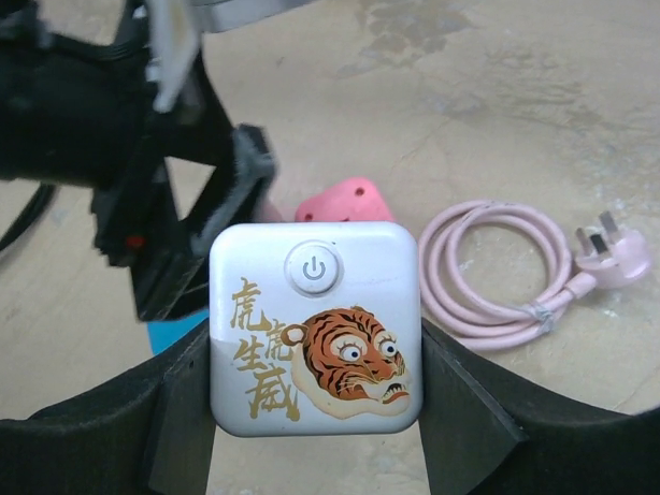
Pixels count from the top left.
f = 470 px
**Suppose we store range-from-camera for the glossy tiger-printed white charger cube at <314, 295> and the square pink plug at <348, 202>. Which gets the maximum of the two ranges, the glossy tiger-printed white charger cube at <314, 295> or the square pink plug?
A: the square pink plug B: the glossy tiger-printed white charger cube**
A

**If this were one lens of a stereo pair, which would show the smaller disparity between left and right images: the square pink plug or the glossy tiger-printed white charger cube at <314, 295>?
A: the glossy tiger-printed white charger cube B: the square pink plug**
B

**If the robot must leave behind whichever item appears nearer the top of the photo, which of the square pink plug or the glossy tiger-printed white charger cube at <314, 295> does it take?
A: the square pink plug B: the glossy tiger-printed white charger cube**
B

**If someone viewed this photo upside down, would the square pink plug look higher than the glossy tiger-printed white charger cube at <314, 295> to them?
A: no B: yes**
A

